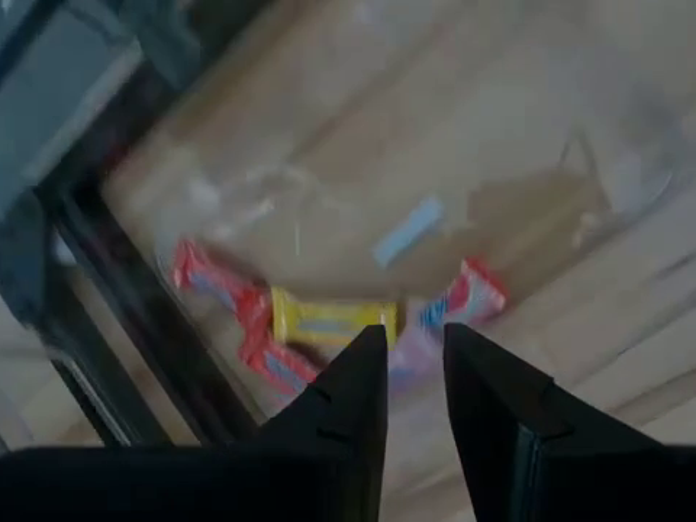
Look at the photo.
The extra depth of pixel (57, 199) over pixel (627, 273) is 6.6 centimeters.
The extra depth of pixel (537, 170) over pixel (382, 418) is 11.0 centimeters.
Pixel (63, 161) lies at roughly 25.1 centimeters from the camera.
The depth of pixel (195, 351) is 25.1 centimeters.
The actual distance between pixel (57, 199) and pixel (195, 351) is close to 10.8 centimeters.
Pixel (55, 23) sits 25.9 centimeters from the camera.
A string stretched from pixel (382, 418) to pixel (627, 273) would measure 15.1 centimeters.
